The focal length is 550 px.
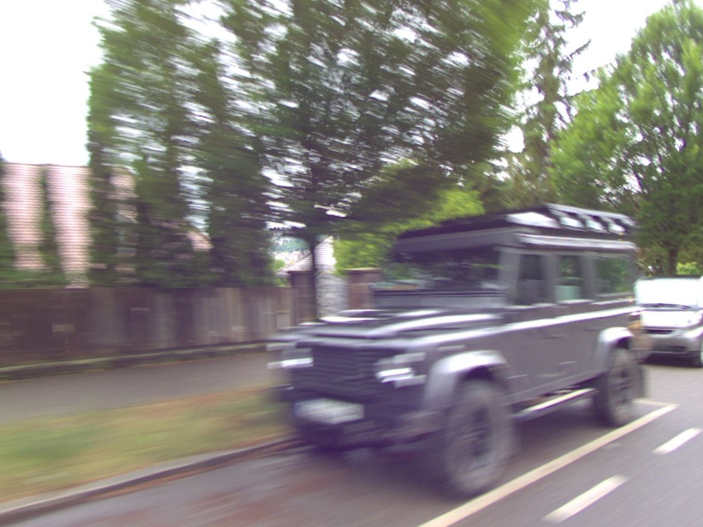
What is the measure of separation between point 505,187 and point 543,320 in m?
13.2

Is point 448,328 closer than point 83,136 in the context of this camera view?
Yes

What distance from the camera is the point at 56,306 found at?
783 centimetres

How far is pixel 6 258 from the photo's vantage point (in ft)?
24.7

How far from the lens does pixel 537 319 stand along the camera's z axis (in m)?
4.93

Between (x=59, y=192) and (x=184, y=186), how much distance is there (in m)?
3.74

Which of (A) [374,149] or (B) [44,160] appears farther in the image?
(B) [44,160]

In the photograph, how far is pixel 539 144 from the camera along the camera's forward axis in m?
20.8

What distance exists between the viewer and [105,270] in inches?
345

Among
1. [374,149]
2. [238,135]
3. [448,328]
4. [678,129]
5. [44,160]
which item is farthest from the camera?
[678,129]

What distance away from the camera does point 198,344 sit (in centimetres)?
952

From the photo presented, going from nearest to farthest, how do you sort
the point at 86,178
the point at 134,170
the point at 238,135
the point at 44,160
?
the point at 238,135, the point at 134,170, the point at 44,160, the point at 86,178

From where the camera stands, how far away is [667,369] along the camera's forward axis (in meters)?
9.55

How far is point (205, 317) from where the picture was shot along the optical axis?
380 inches

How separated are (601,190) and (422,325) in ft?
46.6

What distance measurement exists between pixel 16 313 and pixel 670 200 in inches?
614

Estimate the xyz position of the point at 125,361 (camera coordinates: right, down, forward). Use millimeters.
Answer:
(-3583, 1497, 8486)

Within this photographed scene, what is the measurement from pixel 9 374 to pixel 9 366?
11 cm

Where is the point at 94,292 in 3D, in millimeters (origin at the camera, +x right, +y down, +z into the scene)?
(-4184, 456, 8658)

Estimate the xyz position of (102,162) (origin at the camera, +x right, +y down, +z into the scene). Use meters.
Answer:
(-4.09, -1.61, 8.79)

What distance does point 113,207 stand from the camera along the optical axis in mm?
8850

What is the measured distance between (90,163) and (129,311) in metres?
2.48

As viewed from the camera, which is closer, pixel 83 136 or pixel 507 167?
pixel 83 136
